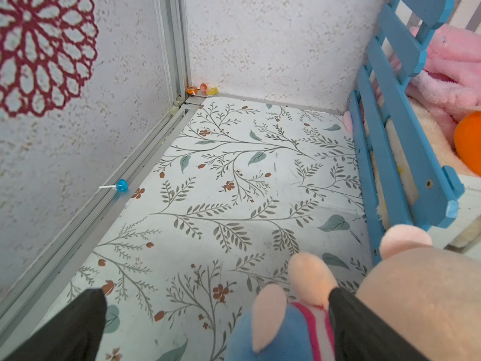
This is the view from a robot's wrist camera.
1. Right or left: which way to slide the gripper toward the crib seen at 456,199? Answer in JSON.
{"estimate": "right"}
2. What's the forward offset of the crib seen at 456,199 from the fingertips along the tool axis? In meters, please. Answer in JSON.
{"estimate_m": 0.059}
